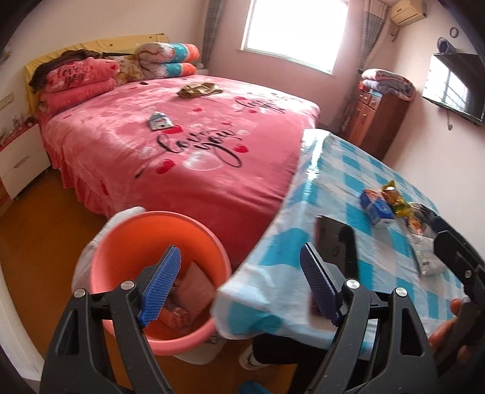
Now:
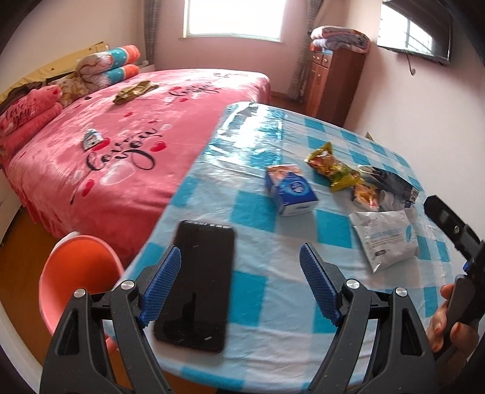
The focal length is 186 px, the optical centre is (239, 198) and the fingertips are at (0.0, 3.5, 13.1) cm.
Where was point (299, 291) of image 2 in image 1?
[388, 278]
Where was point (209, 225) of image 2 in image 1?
[339, 222]
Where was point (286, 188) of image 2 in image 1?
[378, 206]
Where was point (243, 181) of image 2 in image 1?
[345, 196]
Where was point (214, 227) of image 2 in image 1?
[342, 224]
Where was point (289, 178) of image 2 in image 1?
[378, 200]
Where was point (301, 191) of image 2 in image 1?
[386, 211]
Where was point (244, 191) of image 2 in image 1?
[348, 203]
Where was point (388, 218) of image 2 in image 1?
[430, 242]
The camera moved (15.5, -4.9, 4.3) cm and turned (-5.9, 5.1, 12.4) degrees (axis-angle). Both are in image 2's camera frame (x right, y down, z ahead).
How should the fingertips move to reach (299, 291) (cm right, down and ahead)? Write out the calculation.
In image 1: (388, 278)
Lens distortion: too large to triangulate
Estimated depth ~ 17.1 cm
Right of the camera ~ 6.3 cm
Down from the camera ~ 9.8 cm
From the fingertips = (right, down, depth) - fingertips = (6.3, 9.8, 17.1) - (0.0, 3.5, 13.1) = (6.3, 6.3, 4.0) cm
Between the fingers? no
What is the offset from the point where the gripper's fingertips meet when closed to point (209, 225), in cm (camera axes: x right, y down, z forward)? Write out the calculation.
In image 1: (339, 222)
Lens distortion: too large to triangulate
Estimated depth ~ 20.6 cm
Right of the camera = (x - centre x) * depth / focal length = (209 - 239) * 20.6 / 186 = -3.3 cm
Down from the camera = (y - centre y) * depth / focal length = (225 - 198) * 20.6 / 186 = 3.0 cm
From the fingertips = (right, down, depth) - fingertips = (-3.3, 3.0, 20.6) - (0.0, 3.5, 13.1) = (-3.3, -0.5, 7.5) cm
Between the fingers? no
